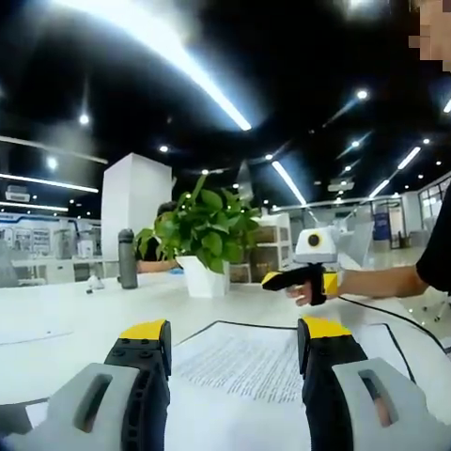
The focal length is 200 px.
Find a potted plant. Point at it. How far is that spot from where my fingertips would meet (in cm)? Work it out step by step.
Where the fingertips would meet: pixel (227, 306), depth ≈ 12.4 cm
Potted plant: pixel (207, 234), depth ≈ 50.0 cm
Forward = object depth - fingertip depth = 50.0 - 12.4 = 37.6 cm
Right of the fingertips ≈ -5.8 cm
Down from the fingertips ≈ -3.7 cm
Straight-line distance = √(forward² + right² + down²) = √(37.6² + (-5.8)² + (-3.7)²) = 38.2 cm
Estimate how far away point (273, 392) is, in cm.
14.5
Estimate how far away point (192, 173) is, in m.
4.496
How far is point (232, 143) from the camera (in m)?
3.473
